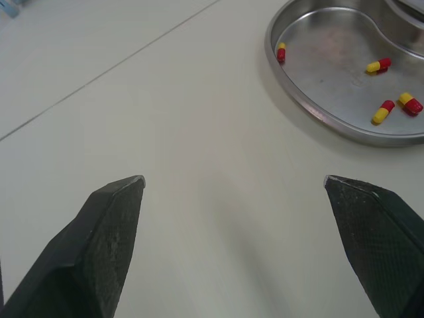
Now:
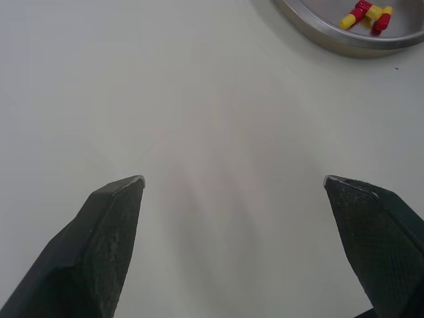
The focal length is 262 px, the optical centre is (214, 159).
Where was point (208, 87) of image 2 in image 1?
[266, 199]
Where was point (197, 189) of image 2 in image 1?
[275, 301]
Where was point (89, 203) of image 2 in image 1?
on the gripper
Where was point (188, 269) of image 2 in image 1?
out of view
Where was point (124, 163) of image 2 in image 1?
[205, 281]
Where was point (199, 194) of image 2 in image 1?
[277, 306]
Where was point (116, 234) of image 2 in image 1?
on the gripper
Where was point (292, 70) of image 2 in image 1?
[340, 169]
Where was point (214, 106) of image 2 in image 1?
[275, 216]
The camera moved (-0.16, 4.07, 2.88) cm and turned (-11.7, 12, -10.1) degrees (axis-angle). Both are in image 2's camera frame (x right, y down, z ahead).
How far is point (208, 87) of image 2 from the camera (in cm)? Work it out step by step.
Same point in image 1: (266, 199)
Lens distortion: small
Without the rotation = (266, 199) rotated by (11.7, -12, 10.1) degrees = (207, 149)
Disparity in y = 149 - 87 = 62 px
Pixels from centre = 149 - 159 = -10 px
Depth = (focal length * move down - pixels from centre * move ahead) / disparity = (262 * 4.07 - (-10) * 2.88) / 62 = (1066.34 - (-28.8)) / 62 = 1095.14 / 62 = 17.7 cm
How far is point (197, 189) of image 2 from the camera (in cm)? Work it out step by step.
Same point in image 1: (275, 301)
Lens distortion: small
Without the rotation = (275, 301) rotated by (11.7, -12, 10.1) degrees = (198, 239)
Disparity in y = 239 - 189 = 50 px
Pixels from centre = 239 - 159 = 80 px
Depth = (focal length * move down - pixels from centre * move ahead) / disparity = (262 * 4.07 - 80 * 2.88) / 50 = (1066.34 - 230.4) / 50 = 835.94 / 50 = 16.7 cm
